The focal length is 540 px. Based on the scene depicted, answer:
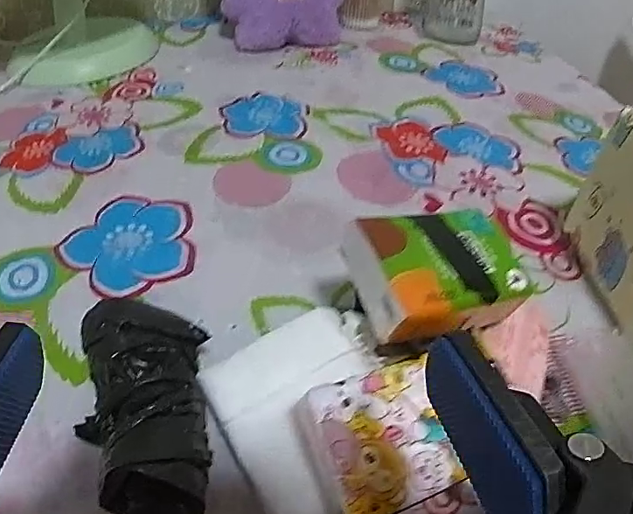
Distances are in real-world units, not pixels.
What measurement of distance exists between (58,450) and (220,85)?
36.4 centimetres

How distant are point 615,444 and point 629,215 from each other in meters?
0.12

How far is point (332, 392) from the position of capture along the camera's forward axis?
179 millimetres

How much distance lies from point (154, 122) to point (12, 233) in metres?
0.16

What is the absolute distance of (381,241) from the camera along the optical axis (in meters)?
0.22

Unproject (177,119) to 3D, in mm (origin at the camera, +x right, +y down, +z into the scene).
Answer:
(-112, -112, 420)

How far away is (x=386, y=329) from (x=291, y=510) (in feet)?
0.26

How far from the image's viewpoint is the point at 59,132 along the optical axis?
0.40m

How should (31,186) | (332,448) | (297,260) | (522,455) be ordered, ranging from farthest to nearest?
(31,186) > (297,260) > (332,448) > (522,455)

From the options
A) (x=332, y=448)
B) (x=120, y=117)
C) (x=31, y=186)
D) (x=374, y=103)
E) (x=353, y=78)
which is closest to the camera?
(x=332, y=448)

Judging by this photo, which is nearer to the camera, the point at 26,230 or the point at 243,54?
the point at 26,230

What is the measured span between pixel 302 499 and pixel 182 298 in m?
0.13

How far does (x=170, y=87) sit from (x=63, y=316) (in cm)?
27.9

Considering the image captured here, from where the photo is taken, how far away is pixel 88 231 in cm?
31.0

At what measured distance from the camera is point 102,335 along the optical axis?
0.21 metres

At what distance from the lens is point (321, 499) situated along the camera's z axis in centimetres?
18.6

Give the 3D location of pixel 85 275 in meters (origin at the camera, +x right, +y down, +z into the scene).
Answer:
(-0.128, 0.013, 0.282)

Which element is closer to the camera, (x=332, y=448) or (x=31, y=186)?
(x=332, y=448)

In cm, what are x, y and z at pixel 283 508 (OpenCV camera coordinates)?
(-0.9, 9.6, 19.0)

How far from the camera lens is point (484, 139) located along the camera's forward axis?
0.42 metres

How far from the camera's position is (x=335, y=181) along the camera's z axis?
364mm

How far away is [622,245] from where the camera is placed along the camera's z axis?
0.26 meters

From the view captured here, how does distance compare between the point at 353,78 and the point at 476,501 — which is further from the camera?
the point at 353,78
